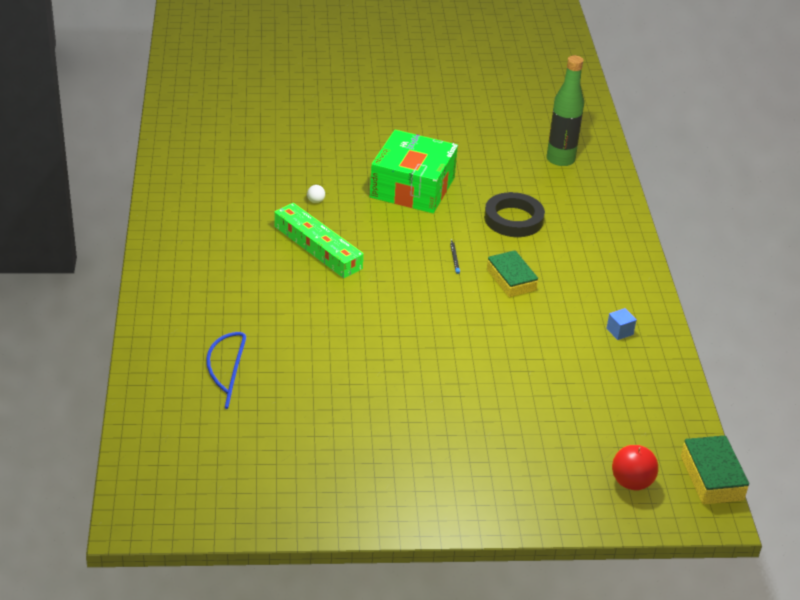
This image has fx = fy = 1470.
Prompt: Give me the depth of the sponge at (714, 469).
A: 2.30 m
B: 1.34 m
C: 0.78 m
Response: A

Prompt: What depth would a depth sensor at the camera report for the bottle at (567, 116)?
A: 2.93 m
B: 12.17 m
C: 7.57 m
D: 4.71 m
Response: A

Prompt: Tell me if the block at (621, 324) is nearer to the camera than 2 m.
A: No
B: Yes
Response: A

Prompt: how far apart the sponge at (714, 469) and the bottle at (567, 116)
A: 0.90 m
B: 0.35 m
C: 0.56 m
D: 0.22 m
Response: A

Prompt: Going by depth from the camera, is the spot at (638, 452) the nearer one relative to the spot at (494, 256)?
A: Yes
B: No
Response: A

